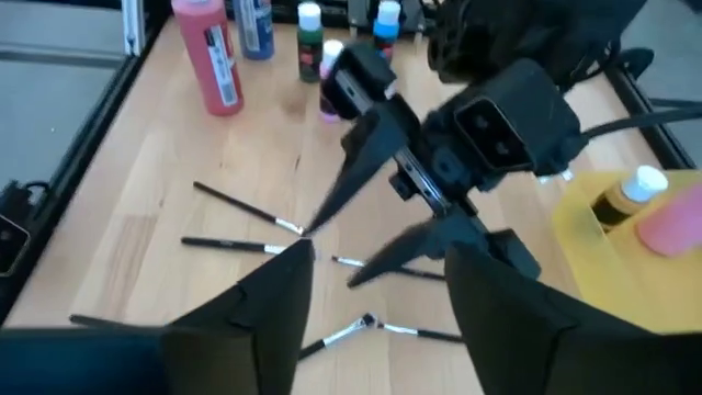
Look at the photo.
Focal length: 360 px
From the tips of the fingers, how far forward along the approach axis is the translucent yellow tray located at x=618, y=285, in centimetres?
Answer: about 16.6 cm
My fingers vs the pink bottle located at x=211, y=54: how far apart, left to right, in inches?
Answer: left 6.3 in
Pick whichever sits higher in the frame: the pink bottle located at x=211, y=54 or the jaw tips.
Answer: the pink bottle located at x=211, y=54
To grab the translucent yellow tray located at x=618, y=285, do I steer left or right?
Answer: right
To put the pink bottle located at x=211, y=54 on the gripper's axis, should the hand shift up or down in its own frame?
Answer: up
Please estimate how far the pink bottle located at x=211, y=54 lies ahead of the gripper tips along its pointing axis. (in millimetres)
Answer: about 314 mm
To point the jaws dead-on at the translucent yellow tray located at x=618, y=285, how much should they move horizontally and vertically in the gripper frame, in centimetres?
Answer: right 22.4 cm; down 12.7 cm
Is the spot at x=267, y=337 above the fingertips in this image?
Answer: no
